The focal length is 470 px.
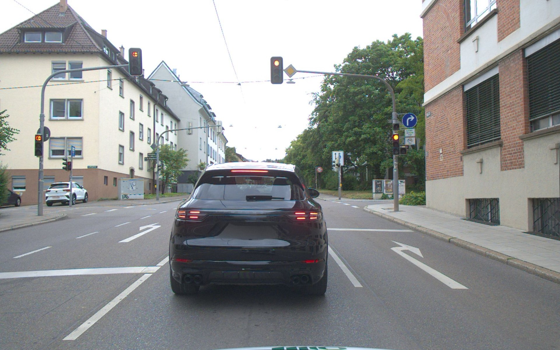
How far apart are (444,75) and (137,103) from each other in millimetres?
36198

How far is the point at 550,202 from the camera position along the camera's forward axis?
11.7m

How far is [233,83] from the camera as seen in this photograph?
91.5 ft

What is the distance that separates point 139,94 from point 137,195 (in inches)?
554

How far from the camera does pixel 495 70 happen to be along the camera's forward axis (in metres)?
14.0

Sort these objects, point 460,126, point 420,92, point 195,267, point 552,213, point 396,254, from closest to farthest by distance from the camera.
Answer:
point 195,267 < point 396,254 < point 552,213 < point 460,126 < point 420,92

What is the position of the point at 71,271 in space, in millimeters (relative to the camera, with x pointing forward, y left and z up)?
(7594, 3432, -1526)

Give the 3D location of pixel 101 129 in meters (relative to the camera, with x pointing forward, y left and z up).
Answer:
(37.18, 14.48, 3.20)

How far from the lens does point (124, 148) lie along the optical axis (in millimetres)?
43038

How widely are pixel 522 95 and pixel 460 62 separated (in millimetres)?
4397

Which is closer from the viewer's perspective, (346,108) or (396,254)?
(396,254)

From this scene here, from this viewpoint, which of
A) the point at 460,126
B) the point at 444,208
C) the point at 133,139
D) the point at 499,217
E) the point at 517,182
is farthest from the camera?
the point at 133,139

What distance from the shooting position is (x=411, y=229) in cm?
1423

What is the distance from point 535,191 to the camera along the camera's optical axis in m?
11.8

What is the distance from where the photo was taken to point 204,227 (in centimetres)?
535

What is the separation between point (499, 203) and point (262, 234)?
10.9 meters

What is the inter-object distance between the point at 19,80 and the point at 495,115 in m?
35.8

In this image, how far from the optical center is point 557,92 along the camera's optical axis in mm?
11088

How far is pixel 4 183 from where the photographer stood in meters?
18.1

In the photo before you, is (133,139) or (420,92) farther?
(133,139)

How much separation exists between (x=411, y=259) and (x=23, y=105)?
36.8 metres

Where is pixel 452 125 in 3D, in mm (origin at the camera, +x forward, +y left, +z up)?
(17243, -6137, 1638)

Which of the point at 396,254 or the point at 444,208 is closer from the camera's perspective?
the point at 396,254
